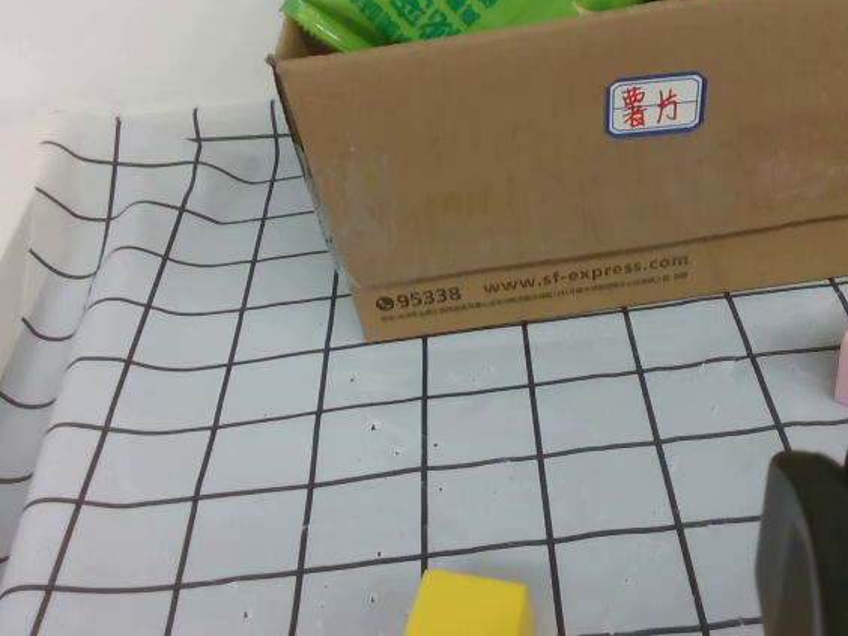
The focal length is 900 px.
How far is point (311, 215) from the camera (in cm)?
53.6
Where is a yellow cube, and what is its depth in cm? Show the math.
Location: (469, 606)
Edges: (414, 602), (531, 602)
Size in pixels = 531 - 414 = 117 px
Real size ~ 3.8 cm
Depth = focal length * real size / size in pixels = 900 * 3.8 / 117 = 29.2 cm
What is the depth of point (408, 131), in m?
0.360
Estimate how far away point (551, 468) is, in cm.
37.1
